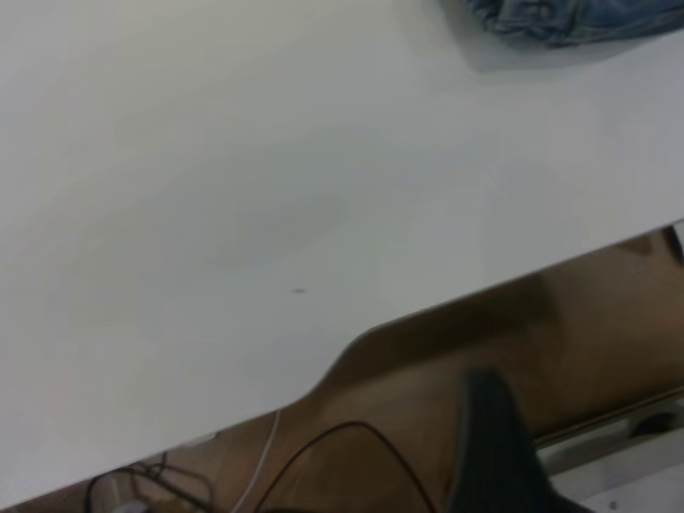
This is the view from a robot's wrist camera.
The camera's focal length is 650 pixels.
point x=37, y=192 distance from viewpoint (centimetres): 38
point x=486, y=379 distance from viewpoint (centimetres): 12
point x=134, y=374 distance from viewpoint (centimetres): 36
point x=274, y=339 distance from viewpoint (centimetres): 36
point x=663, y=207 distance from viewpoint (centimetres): 37
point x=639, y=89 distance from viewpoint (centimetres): 38
